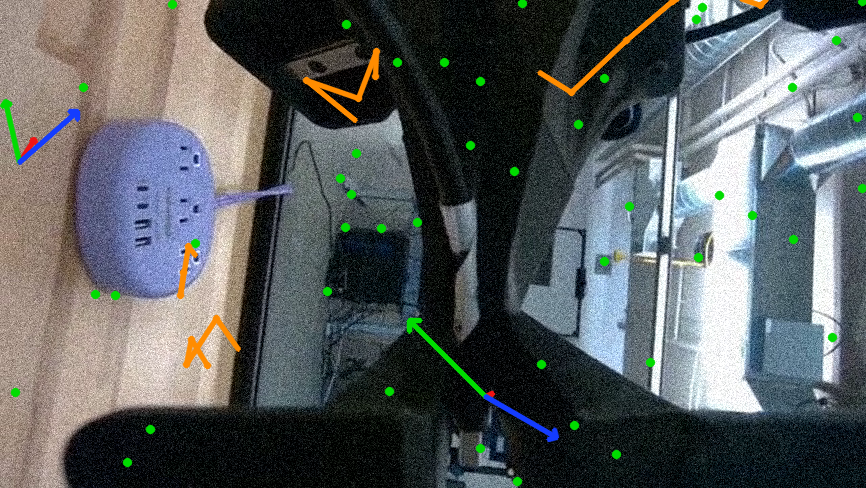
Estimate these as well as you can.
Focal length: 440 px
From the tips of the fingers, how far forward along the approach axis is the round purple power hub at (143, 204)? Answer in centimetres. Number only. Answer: 14.2
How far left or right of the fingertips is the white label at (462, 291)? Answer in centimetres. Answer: left: 0.4
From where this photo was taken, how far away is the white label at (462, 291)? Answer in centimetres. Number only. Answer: 9.1
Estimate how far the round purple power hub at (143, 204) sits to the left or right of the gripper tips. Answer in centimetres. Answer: left: 17.4
